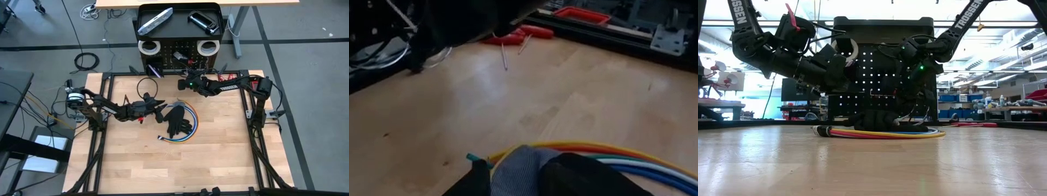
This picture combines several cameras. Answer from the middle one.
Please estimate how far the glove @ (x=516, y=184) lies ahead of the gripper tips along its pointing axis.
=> I'd say 7.7 cm.
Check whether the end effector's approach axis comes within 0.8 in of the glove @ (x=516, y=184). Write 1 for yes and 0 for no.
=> 0
